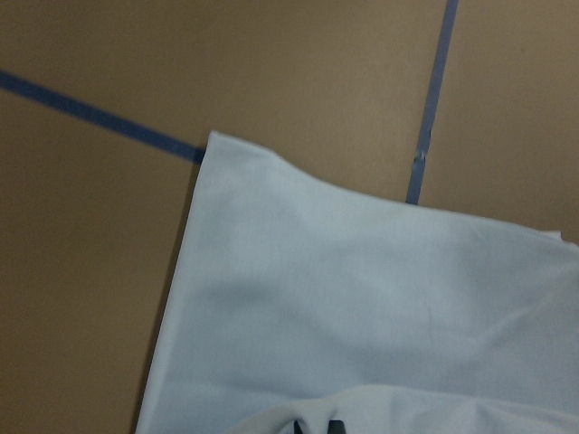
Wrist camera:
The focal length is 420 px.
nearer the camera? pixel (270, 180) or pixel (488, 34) Pixel (270, 180)
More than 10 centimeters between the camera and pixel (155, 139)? Yes
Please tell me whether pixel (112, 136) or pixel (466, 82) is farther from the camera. Pixel (466, 82)
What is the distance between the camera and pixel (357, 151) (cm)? Around 29.7 centimeters
